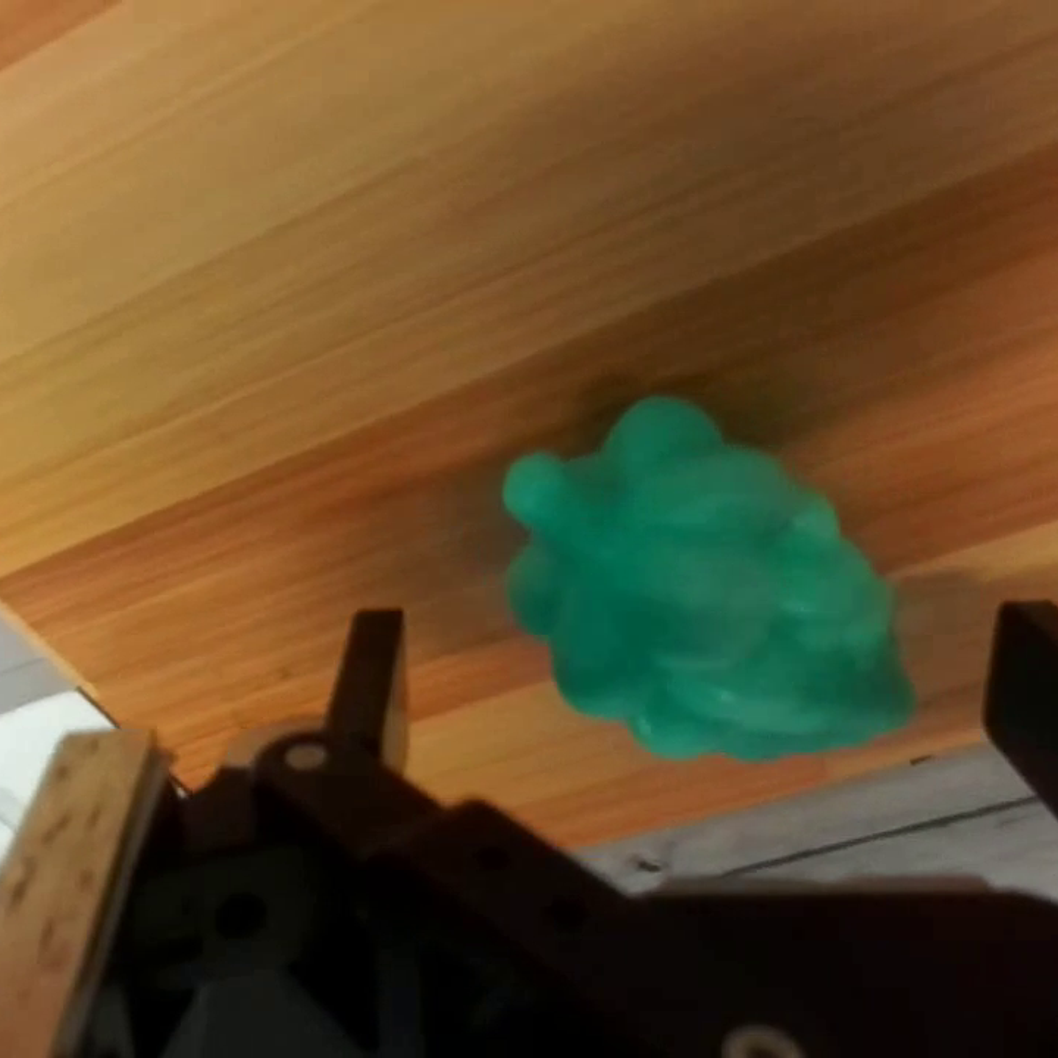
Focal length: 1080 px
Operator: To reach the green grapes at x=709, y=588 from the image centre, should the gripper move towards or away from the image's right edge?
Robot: towards
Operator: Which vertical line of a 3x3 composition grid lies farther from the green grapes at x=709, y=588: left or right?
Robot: left
